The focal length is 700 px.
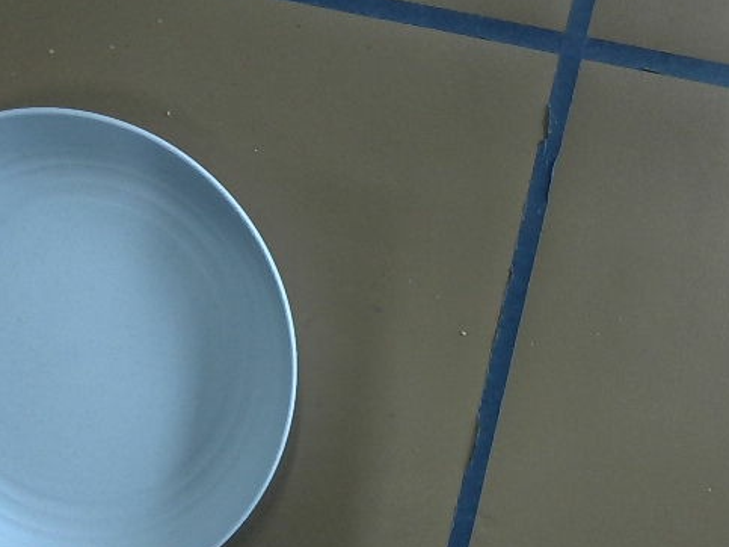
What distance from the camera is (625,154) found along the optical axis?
0.314 meters

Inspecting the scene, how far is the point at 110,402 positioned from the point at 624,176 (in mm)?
268

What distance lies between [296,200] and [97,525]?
0.609 feet

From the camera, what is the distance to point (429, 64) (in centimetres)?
32.3

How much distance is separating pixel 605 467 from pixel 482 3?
225mm

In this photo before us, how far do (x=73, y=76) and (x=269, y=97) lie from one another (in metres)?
0.096

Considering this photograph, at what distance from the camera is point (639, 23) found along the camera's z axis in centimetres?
30.9

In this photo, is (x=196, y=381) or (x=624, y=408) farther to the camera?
(x=196, y=381)

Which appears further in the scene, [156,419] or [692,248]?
[156,419]

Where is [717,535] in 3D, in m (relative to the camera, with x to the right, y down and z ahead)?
(0.168, 0.125, 0.321)

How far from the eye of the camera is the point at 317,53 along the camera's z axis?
32.9 cm

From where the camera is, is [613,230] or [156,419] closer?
[613,230]

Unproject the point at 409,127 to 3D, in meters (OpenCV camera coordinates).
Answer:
(0.021, -0.068, 0.326)

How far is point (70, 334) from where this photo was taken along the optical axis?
0.349m

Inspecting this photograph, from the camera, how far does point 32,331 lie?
0.350 m

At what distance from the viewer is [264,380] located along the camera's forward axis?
0.333m

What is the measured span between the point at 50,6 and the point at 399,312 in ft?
0.728

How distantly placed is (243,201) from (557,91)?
0.156m

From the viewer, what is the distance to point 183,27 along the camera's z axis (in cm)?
33.7

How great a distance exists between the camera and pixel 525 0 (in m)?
0.315

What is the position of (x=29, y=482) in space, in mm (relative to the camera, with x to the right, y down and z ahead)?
(-164, 103, 353)
